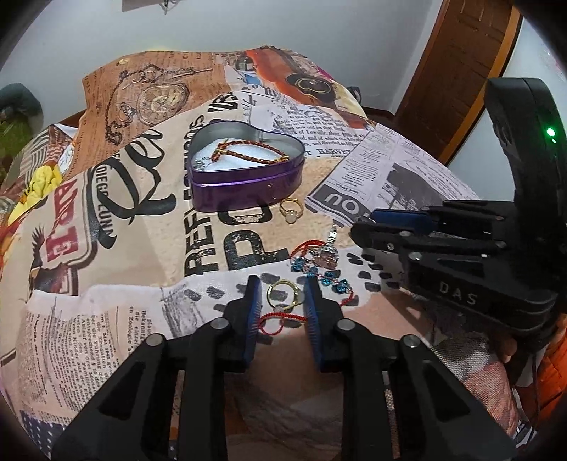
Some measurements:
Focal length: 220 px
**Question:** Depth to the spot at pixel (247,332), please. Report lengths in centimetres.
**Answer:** 7.8 centimetres

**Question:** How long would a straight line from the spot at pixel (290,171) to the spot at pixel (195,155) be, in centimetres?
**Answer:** 7.9 centimetres

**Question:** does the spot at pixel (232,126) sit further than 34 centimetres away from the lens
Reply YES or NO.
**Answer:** NO

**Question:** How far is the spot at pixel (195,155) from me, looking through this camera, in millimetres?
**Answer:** 160 millimetres

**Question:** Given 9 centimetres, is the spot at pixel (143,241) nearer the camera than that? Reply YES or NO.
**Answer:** NO

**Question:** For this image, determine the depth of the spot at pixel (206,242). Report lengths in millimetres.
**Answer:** 133 millimetres

